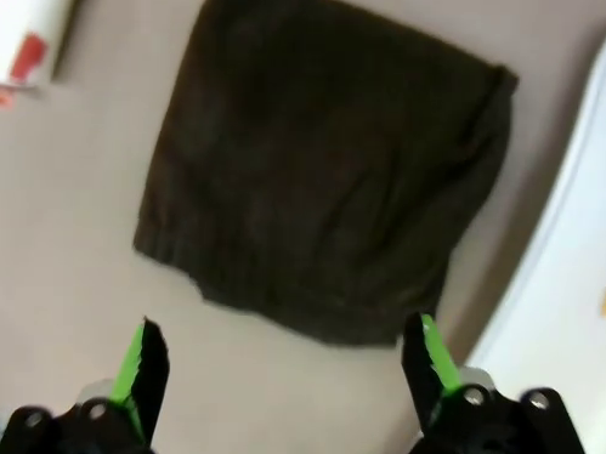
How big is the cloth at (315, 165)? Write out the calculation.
Physical size ~ 16.2 cm
Endpoints: (168, 113), (469, 220)
Size in the image = sqrt((469 - 168)**2 + (220 - 113)**2) = 319 px
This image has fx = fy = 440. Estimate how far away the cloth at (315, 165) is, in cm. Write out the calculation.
Depth = focal length * physical size / size in the image = 440 * 16.2 / 319 = 22.3 cm
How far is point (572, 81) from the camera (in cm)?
18.2
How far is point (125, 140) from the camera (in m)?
0.25
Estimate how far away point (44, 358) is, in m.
0.30
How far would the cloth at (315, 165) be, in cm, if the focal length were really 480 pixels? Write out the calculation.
Depth = focal length * physical size / size in the image = 480 * 16.2 / 319 = 24.4 cm
